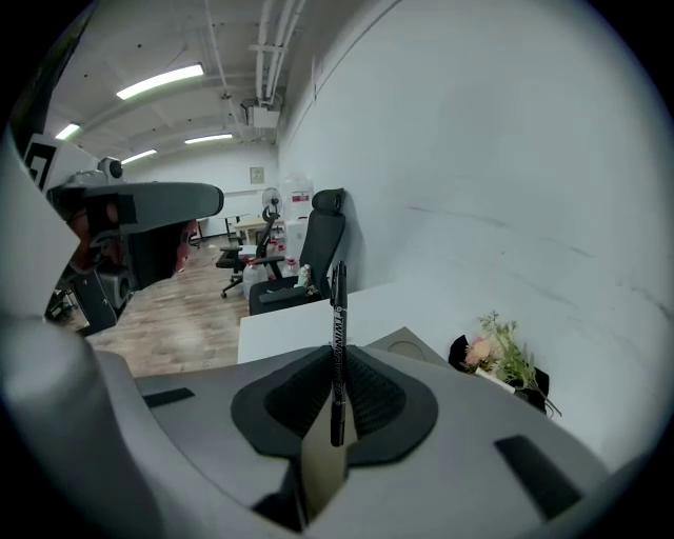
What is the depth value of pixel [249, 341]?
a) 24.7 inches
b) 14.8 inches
b)

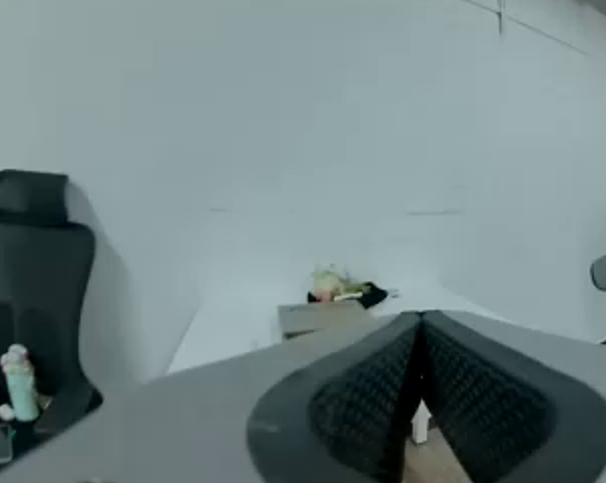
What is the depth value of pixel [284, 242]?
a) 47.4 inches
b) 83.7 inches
a)

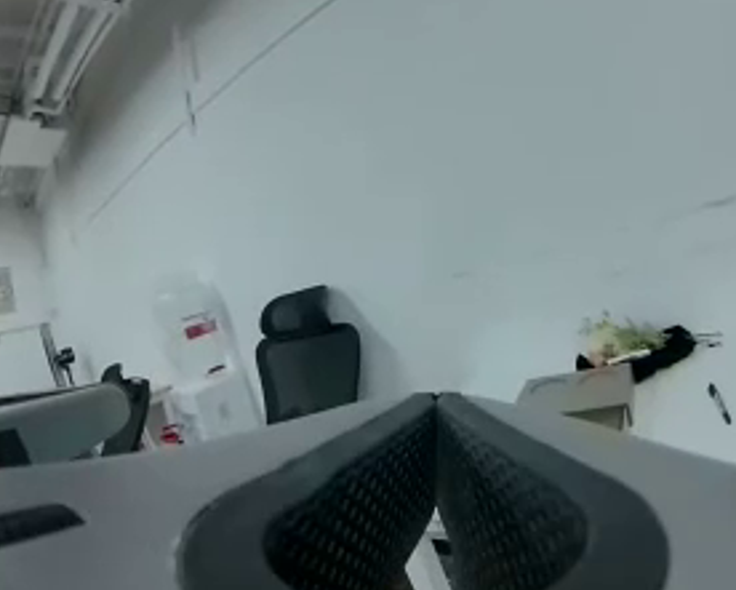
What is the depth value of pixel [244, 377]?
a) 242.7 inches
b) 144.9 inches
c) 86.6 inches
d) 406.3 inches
c)

